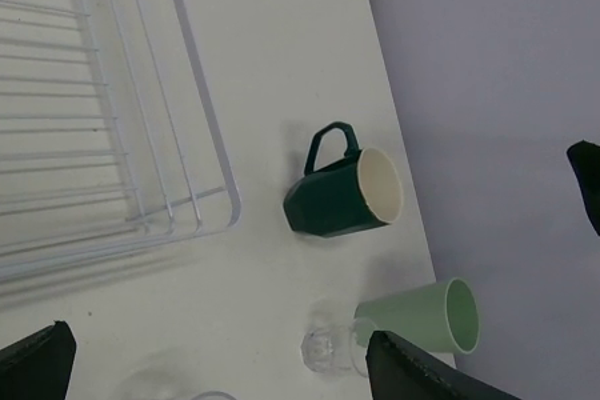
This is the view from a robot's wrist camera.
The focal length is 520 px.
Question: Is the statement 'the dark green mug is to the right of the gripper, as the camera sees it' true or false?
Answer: true

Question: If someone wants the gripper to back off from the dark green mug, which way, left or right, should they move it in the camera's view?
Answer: left

